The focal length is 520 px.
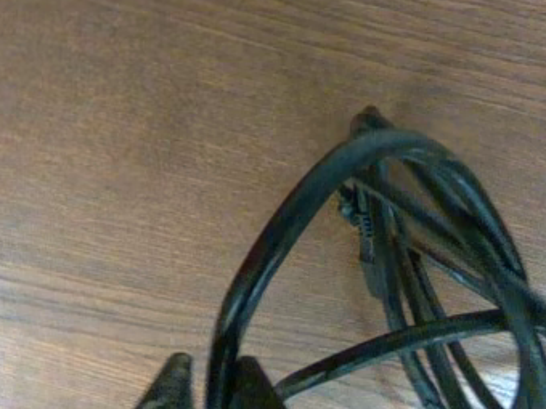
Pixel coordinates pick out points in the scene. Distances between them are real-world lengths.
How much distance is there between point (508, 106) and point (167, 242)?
0.182 meters

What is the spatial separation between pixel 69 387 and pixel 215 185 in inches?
5.32

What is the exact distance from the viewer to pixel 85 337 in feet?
0.883

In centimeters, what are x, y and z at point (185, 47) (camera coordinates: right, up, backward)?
(-4.4, 7.8, -25.4)

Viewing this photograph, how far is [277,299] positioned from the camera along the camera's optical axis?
272mm

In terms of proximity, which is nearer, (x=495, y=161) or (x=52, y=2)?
(x=52, y=2)

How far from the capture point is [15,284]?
10.37 inches

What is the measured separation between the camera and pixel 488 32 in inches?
10.29

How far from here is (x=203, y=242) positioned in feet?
0.874

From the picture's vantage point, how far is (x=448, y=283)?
0.276 m

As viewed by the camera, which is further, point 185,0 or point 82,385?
point 82,385

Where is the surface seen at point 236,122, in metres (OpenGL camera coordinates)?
(-0.019, 0.041, -0.260)

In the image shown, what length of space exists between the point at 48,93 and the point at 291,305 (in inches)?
6.47

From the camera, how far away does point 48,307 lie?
0.266 meters

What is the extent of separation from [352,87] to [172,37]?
0.302 feet

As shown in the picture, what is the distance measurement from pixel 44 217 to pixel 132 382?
0.326ft

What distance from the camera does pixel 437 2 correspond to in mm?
258

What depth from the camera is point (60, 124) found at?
255 millimetres

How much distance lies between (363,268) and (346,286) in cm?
1.4

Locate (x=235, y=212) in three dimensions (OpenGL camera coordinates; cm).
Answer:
(-2.0, -0.4, -26.5)
